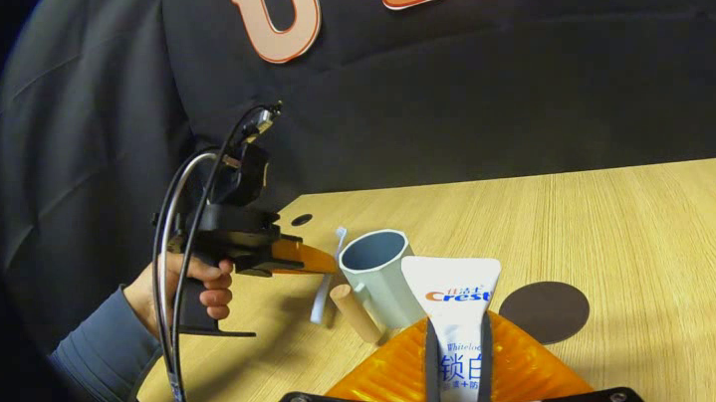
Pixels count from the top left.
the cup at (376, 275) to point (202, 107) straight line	35 inches.
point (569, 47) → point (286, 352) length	24 inches.
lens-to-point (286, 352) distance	14 inches.
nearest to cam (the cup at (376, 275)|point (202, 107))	The cup at (376, 275).
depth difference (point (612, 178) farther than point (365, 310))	3 inches.
